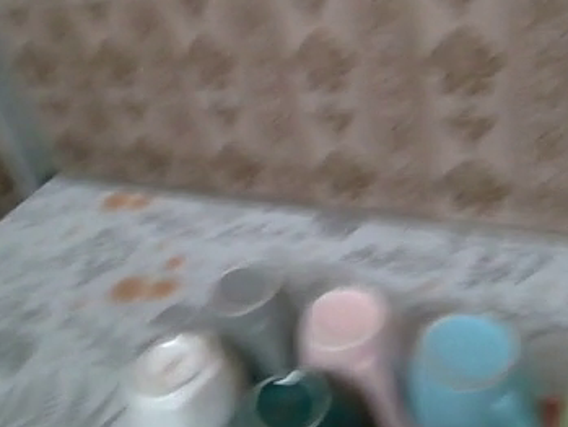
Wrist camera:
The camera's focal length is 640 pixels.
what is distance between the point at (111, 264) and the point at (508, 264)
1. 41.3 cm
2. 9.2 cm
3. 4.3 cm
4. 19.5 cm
1.
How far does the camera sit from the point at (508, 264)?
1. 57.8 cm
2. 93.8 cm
1.
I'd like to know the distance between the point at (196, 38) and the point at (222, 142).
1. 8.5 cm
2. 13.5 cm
2.
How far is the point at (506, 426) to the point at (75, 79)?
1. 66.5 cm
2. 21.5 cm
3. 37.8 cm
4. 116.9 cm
1.
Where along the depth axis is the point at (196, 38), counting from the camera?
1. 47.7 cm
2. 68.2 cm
2.
